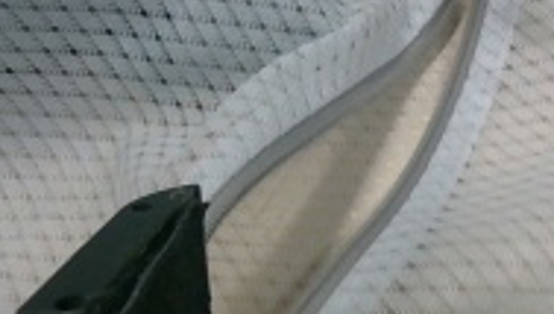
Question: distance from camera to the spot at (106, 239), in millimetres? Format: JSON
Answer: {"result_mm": 85}

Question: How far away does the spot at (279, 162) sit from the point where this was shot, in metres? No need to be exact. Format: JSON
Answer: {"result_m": 0.19}

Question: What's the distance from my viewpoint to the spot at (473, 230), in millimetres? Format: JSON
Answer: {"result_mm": 170}

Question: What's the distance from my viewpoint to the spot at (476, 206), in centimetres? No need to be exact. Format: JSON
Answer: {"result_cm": 17}

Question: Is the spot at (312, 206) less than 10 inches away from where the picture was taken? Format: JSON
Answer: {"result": true}

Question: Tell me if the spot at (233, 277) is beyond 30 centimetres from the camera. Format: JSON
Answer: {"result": false}

